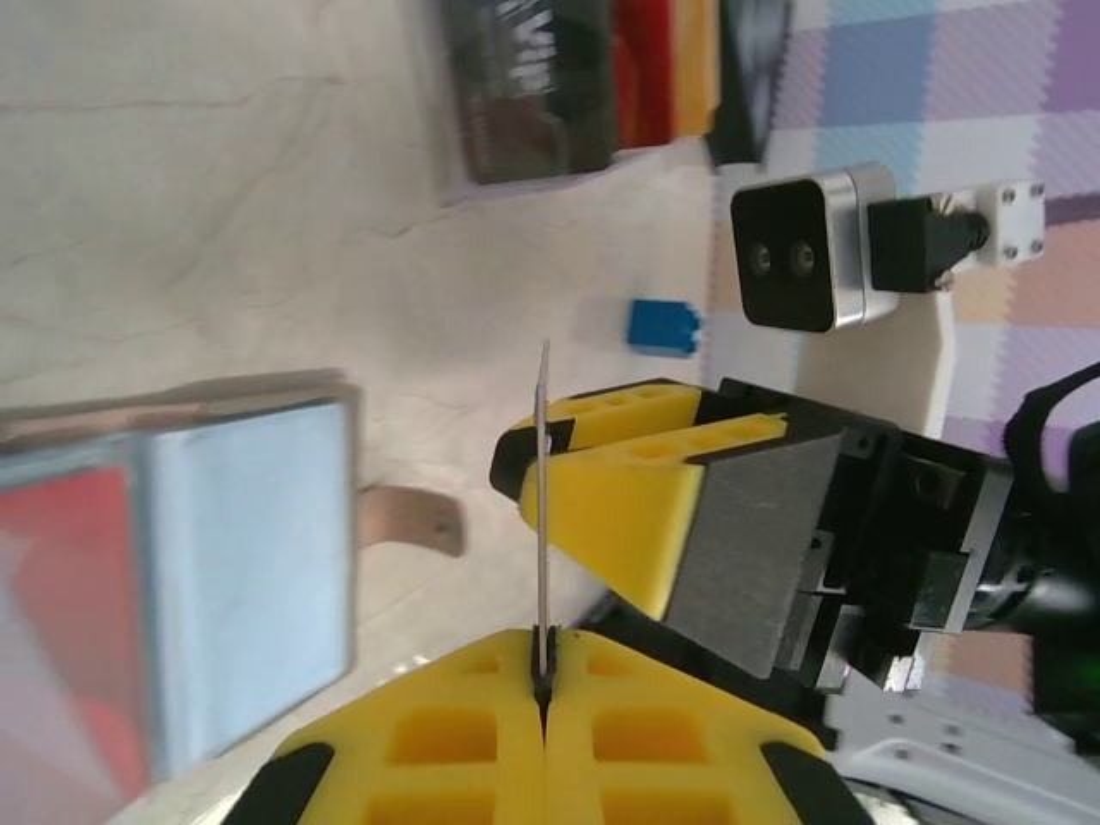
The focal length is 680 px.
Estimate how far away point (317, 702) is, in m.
0.23
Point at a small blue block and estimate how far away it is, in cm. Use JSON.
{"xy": [662, 330], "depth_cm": 44.8}
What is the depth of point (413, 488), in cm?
25.7
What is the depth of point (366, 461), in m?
0.24
